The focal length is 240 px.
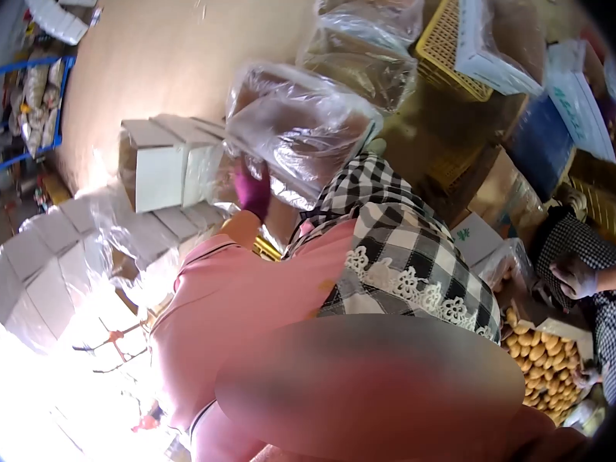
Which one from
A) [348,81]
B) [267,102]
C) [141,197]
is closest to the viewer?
[267,102]

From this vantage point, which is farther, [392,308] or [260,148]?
[260,148]

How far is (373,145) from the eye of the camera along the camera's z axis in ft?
3.571

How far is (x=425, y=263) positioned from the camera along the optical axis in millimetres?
194

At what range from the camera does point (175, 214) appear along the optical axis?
0.840 metres

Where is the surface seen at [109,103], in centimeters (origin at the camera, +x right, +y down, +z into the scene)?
(-142.7, -94.1, 108.8)

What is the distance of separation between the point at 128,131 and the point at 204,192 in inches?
16.38

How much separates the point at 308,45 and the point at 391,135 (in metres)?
0.626

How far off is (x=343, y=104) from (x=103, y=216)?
787mm

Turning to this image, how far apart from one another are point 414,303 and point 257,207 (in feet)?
1.225

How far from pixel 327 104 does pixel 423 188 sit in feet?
2.184

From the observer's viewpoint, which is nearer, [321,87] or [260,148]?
[321,87]

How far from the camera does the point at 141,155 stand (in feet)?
1.908

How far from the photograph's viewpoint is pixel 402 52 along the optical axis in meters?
0.677

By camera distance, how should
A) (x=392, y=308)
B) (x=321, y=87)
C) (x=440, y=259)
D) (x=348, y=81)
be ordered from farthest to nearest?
(x=348, y=81), (x=321, y=87), (x=440, y=259), (x=392, y=308)

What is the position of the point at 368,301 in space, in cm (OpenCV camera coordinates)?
(4.5, 5.1, 16.5)

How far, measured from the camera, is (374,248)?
209mm

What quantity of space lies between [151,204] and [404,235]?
823 millimetres

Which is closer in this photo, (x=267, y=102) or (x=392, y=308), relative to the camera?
(x=392, y=308)

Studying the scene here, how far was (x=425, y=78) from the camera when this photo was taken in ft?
2.846

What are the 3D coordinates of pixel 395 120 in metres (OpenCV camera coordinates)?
(0.456, -0.562, 1.065)

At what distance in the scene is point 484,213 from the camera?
2.319 ft

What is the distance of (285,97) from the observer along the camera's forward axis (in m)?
0.568
